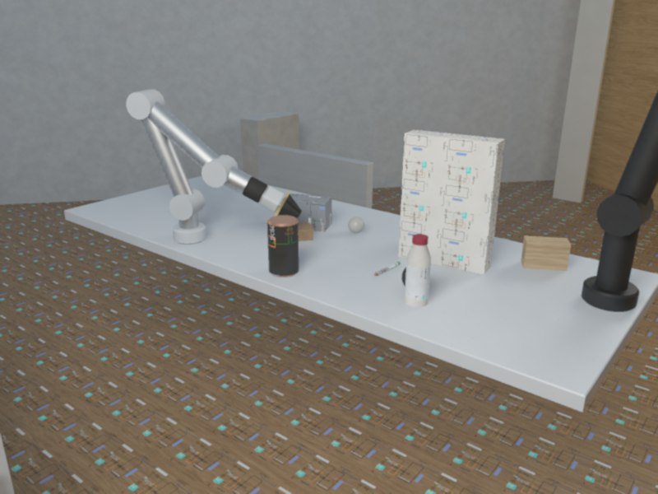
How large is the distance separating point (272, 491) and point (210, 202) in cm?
85.7

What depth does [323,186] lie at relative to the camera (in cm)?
293.6

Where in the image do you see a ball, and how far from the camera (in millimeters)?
(356, 225), 1525 millimeters

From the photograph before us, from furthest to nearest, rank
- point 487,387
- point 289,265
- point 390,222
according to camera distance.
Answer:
point 487,387 > point 390,222 > point 289,265

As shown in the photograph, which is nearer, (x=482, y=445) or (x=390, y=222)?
(x=390, y=222)

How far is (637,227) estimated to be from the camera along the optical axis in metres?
1.073

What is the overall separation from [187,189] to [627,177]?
3.128 ft

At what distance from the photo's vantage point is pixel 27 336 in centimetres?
252.7

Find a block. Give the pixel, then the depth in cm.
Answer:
(305,231), 148.9 cm

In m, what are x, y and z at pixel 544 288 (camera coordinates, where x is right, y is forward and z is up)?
(0.446, 1.241, -0.086)

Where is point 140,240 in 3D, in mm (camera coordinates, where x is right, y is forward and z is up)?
(-479, 1521, 18)

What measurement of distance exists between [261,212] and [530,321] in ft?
2.816

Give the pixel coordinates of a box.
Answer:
[451, 197]

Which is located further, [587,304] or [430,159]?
[430,159]

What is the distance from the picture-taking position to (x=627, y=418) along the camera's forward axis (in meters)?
2.025

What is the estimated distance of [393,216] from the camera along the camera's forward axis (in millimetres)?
1680

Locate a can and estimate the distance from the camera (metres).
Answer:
(283, 245), 1.257 metres

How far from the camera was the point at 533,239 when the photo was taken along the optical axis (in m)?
1.336

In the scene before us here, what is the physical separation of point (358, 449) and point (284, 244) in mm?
907

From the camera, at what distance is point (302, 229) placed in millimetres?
1494

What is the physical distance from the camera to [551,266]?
4.360 ft
